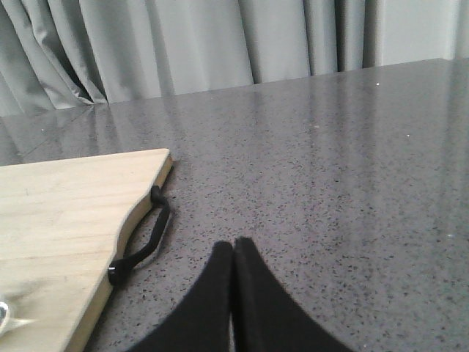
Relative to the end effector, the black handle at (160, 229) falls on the left.
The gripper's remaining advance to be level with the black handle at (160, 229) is 13.8cm.
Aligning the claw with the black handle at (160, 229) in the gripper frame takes 5.6cm left and 6.6cm down.
